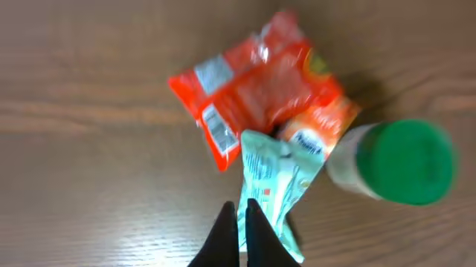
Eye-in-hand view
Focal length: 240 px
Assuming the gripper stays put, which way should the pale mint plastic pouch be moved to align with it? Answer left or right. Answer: Left.
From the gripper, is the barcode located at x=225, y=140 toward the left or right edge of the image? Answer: Left.
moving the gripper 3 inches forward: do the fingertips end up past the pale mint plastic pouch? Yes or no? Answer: No.
